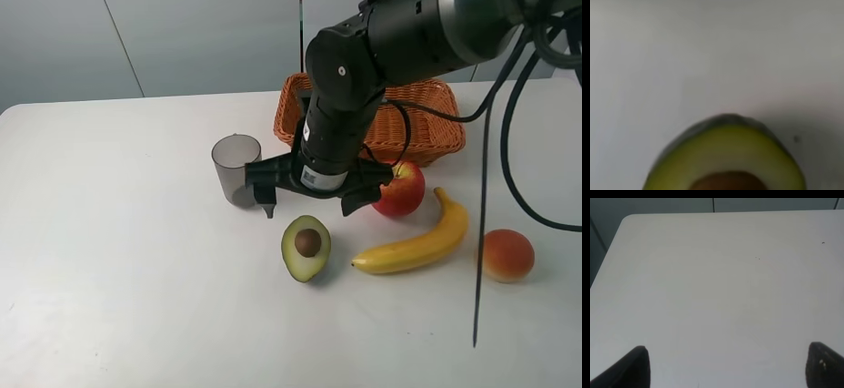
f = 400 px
jaw tips to the avocado at pixel (x=721, y=150) forward along the gripper's axis:
2 cm
